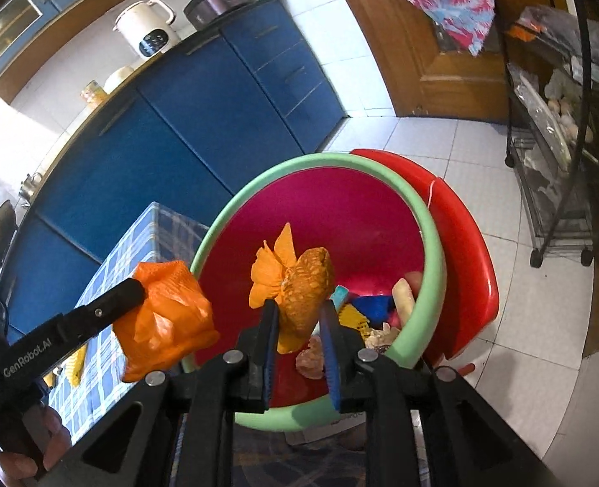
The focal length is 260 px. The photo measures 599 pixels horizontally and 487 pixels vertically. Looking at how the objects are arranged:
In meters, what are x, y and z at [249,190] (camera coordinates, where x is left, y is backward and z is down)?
(0.057, -0.282, -0.059)

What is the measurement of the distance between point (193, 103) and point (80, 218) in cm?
50.5

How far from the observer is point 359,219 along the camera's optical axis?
28.4 cm

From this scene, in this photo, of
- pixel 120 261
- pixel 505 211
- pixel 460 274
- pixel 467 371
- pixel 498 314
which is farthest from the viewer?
pixel 505 211

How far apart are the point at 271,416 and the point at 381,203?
0.668ft

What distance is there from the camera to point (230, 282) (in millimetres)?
294

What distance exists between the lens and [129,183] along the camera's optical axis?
0.628 metres

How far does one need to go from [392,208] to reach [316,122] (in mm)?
1039

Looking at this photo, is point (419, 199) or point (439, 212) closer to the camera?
point (419, 199)

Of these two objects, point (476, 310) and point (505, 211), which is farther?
point (505, 211)

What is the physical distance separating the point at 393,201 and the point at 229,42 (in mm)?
909

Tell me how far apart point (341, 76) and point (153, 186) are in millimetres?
985

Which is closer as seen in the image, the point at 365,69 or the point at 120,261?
the point at 120,261

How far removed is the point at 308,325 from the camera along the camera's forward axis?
11.8 centimetres

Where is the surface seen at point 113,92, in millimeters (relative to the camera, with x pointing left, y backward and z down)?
(536, -495, -435)

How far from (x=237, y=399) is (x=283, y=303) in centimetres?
5.7

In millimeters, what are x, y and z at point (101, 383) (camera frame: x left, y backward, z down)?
(241, -209, 172)

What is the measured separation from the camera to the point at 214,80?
0.720 metres

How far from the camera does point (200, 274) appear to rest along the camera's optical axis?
265 mm

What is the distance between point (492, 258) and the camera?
1.850 ft

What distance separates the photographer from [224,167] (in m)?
0.855

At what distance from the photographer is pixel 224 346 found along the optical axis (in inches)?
9.70

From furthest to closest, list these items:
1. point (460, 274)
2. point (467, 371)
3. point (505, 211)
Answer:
point (505, 211), point (467, 371), point (460, 274)
